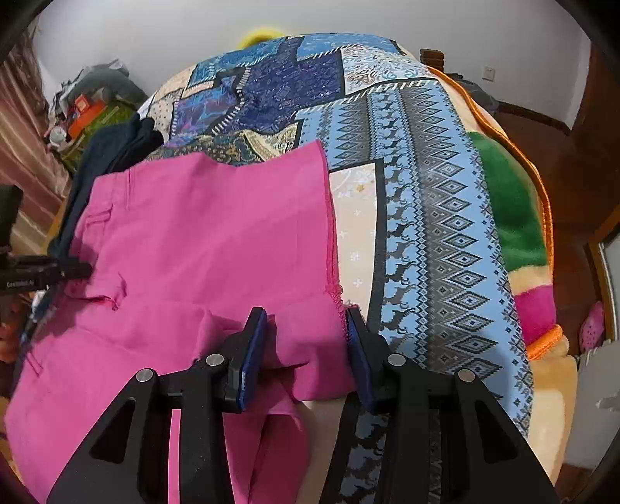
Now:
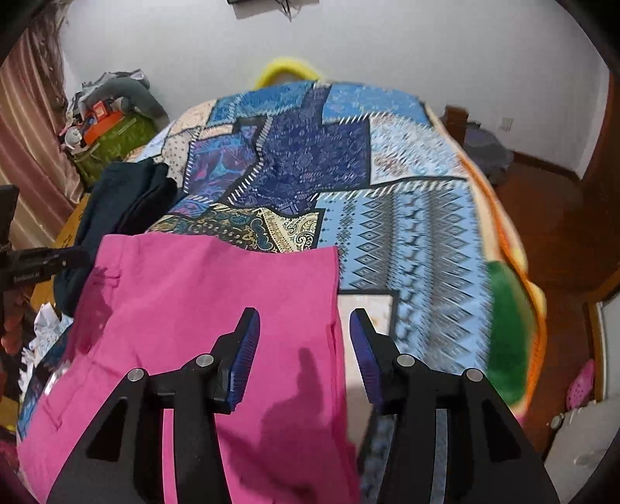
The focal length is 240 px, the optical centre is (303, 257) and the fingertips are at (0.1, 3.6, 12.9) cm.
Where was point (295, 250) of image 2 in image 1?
[278, 154]
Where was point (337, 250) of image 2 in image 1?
[318, 144]
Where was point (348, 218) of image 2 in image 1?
[326, 120]
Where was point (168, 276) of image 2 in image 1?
[157, 194]
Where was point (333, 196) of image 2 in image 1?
[311, 109]
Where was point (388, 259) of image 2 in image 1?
[368, 141]
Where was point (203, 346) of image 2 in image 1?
[194, 255]
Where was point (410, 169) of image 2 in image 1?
[380, 77]
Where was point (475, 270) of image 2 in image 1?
[456, 137]
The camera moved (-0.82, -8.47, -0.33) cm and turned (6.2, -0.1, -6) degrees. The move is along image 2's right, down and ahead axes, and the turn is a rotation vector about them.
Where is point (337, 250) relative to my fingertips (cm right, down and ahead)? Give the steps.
Same point in image 1: (318, 144)
Lens distortion: too large to triangulate
Depth ~ 25.3 cm
Right of the camera = (x - centre x) * depth / focal length = (337 - 303) * 25.3 / 240 = 3.6 cm
Down from the camera = (y - centre y) * depth / focal length = (250 - 257) * 25.3 / 240 = -0.7 cm
From the fingertips = (right, down, depth) - fingertips = (3.6, -0.7, 25.3) - (0.1, 3.6, 12.9) = (3.5, -4.3, 12.4) cm
Between the fingers? no
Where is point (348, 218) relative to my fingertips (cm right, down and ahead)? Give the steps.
Same point in image 1: (326, 120)
Lens distortion: too large to triangulate
Depth ~ 27.0 cm
Right of the camera ~ 5.2 cm
Down from the camera ~ -4.5 cm
From the fingertips = (right, down, depth) - fingertips = (5.2, -4.5, 27.0) - (0.1, 3.6, 12.9) = (5.1, -8.1, 14.1) cm
Between the fingers? no
